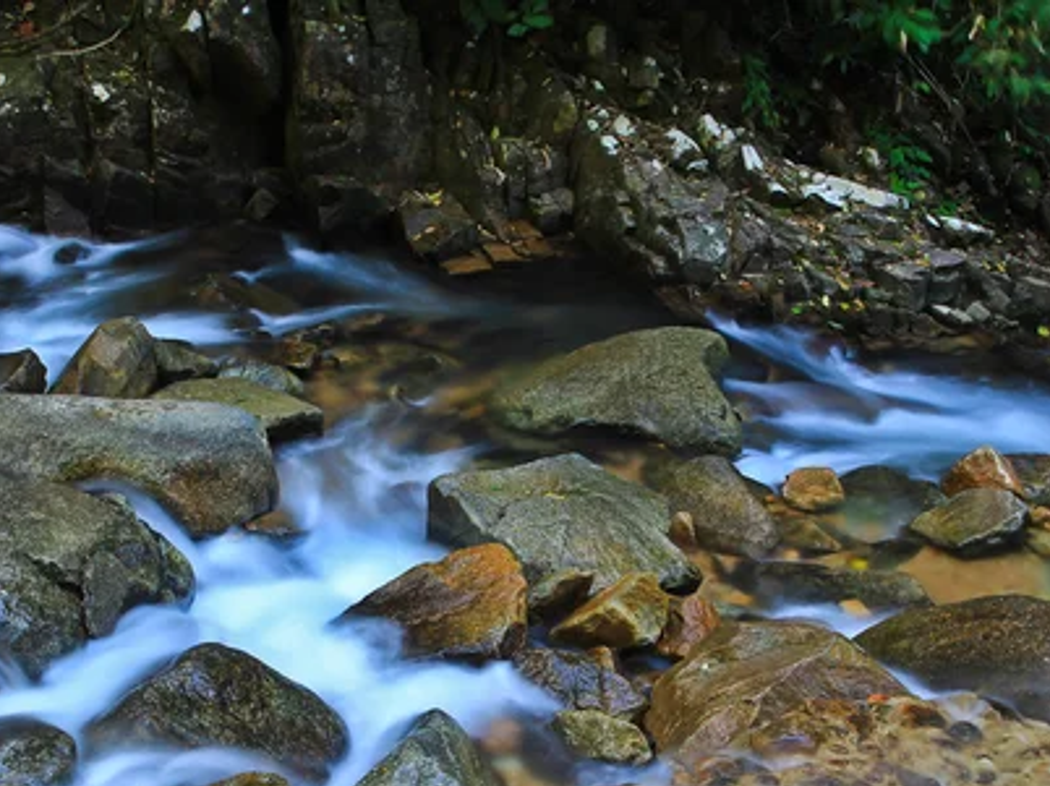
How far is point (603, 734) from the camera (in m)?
4.254
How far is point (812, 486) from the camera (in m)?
6.488
